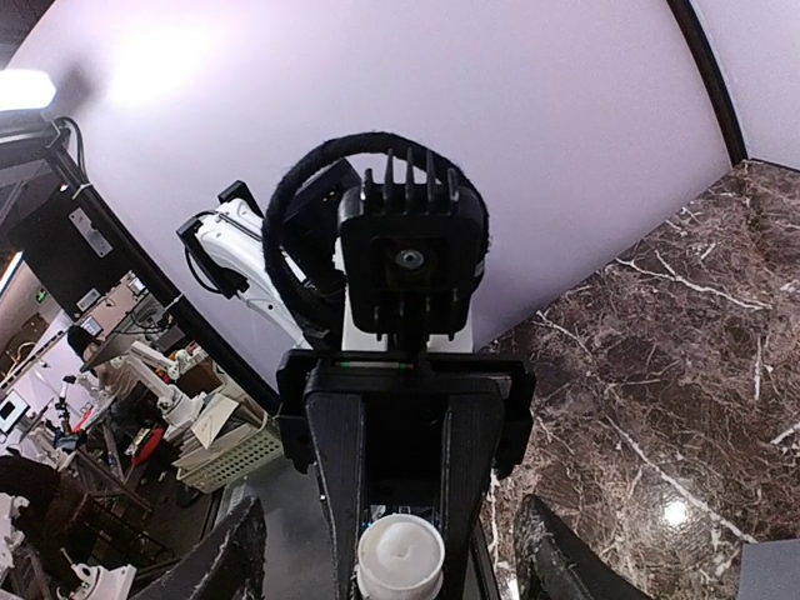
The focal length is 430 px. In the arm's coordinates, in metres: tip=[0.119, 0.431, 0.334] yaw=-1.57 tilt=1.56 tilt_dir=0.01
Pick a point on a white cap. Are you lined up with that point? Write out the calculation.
White cap: at (401, 550)
Where the gripper would land, going straight down: (406, 532)
Offset right in the image ≈ -0.001 m
Offset up in the image ≈ -0.006 m
Image right, in the arm's axes = (cos(yaw), sin(yaw)) = (cos(-1.57), sin(-1.57)) = (0.001, -1.000)
Image up, in the arm's axes = (-sin(yaw), cos(yaw)) = (1.000, 0.001)
Move = offset right * image right + offset up * image up = -0.001 * (0.001, -1.000) + (-0.006) * (1.000, 0.001) = (-0.006, 0.001) m
New position = tip + move = (0.119, 0.431) + (-0.006, 0.001) = (0.113, 0.432) m
Length of the move = sqrt((-0.006)^2 + 0.001^2) = 0.006 m
Lined up (within 0.02 m)? 0.006 < 0.02, so yes
